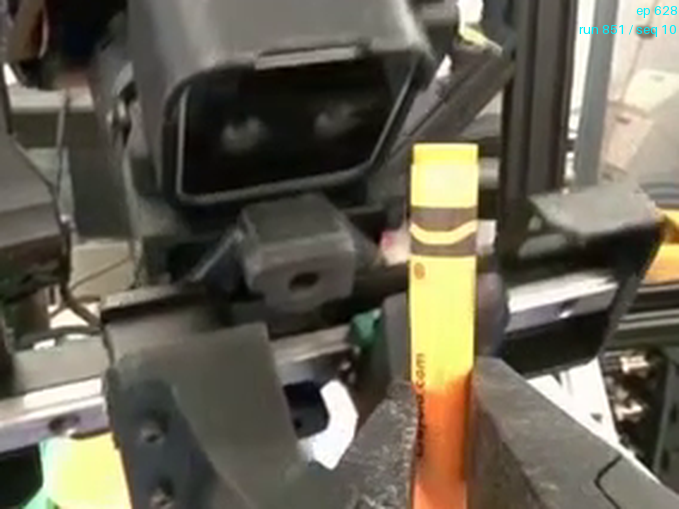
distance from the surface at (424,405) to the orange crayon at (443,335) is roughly 1.4 cm
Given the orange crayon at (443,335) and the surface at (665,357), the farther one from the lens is the surface at (665,357).
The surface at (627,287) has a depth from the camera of 19.2 cm.
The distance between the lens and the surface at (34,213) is 48.0 cm.
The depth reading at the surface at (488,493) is 7.4 cm.
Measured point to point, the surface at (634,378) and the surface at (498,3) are 30.3 cm apart.
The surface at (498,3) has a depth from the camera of 47.1 cm.
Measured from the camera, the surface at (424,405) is 9.0 cm away.
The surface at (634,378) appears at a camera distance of 58.9 cm.
